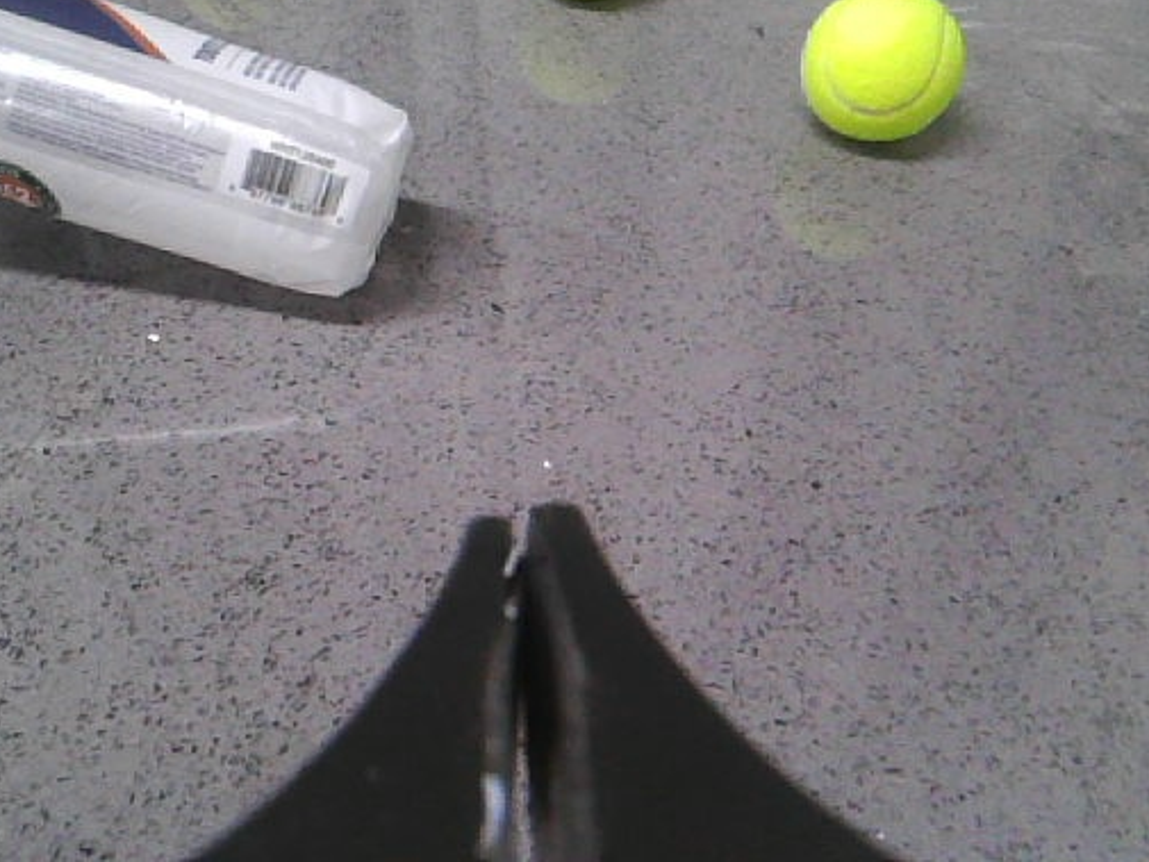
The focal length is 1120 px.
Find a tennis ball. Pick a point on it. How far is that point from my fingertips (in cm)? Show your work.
Where the fingertips would meet: at (551, 597), depth ~ 11.7 cm
Tennis ball: at (886, 48), depth ~ 46.5 cm
Ahead = object depth - fingertip depth = 46.5 - 11.7 = 34.8 cm
Right of the fingertips ~ 14.7 cm
Down from the fingertips ~ -13.2 cm
Total distance = sqrt(ahead**2 + right**2 + down**2) = sqrt(34.8**2 + 14.7**2 + (-13.2)**2) = 40.0 cm
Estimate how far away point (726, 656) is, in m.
0.296
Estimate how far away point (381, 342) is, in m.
0.383
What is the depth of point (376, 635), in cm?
29.6
